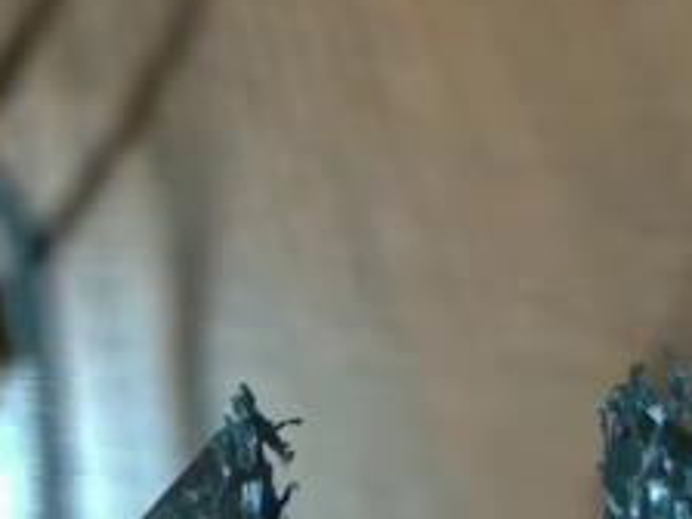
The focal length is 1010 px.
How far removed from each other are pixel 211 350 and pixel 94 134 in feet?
0.147

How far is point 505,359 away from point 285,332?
0.117ft

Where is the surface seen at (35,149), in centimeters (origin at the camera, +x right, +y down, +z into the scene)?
(-5.5, -2.0, 18.1)

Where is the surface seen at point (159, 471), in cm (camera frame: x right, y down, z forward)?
(-2.9, 3.3, 16.6)

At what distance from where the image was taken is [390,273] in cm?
16.5

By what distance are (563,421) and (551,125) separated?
0.048m

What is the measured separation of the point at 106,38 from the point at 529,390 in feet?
0.320

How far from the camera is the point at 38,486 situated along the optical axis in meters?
0.169

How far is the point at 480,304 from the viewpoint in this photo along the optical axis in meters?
0.161

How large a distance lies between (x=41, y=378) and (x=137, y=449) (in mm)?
21

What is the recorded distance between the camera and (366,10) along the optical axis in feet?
0.573

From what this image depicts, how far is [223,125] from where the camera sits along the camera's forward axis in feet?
0.575

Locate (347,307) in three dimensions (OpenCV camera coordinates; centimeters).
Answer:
(0.1, 0.7, 16.5)

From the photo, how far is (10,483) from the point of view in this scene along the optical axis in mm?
170

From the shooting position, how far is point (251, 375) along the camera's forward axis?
166 millimetres

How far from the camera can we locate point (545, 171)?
163 mm

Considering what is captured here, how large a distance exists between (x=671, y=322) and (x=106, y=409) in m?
0.091

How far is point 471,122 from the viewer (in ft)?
0.549
